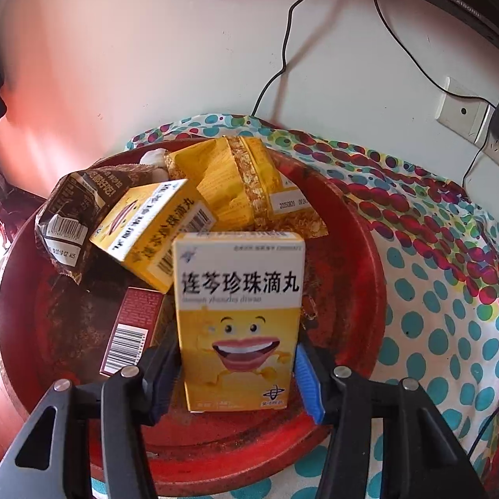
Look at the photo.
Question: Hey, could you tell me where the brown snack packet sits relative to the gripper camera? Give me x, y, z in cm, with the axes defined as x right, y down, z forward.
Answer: -12.3, -2.9, 14.7

